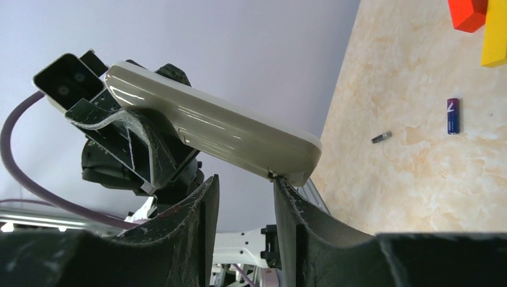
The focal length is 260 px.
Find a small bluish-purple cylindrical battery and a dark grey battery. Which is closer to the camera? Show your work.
Small bluish-purple cylindrical battery: pixel (453, 101), depth ≈ 30.5 cm
Dark grey battery: pixel (386, 134), depth ≈ 42.5 cm
Compare the depths: 30.5 < 42.5
Answer: small bluish-purple cylindrical battery
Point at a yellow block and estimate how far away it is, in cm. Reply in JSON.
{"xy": [493, 59], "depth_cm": 26.1}
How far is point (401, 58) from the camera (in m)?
0.423
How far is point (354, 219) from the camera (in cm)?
49.0
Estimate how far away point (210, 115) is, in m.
0.132
